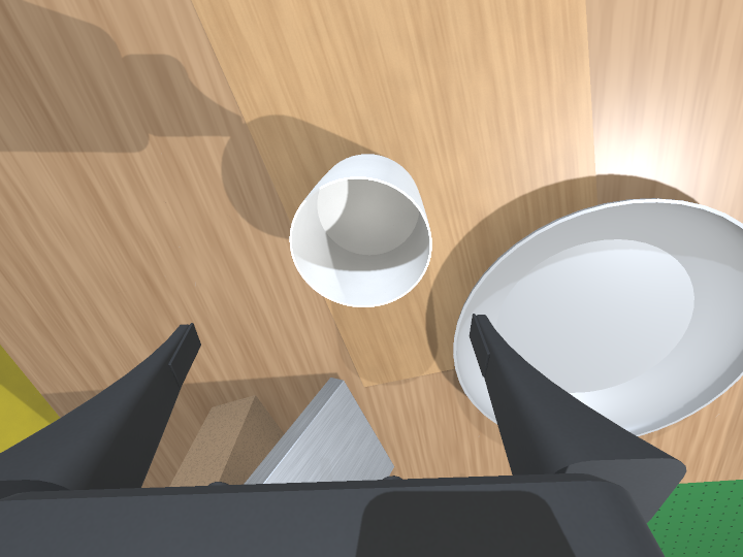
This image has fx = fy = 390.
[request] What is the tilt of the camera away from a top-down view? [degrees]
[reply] 29 degrees
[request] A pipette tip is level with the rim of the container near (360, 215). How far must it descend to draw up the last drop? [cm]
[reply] 6.7 cm
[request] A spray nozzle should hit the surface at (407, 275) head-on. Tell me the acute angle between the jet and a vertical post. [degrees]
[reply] 88 degrees
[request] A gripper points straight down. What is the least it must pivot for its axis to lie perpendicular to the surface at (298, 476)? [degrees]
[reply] 59 degrees
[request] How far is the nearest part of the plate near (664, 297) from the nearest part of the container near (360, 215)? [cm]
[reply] 5.2 cm
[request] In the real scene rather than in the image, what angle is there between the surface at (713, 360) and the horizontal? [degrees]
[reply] 33 degrees
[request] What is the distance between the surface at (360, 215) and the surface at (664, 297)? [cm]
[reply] 24.4 cm
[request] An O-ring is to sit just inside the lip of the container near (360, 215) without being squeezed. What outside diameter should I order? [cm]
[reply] 7.9 cm
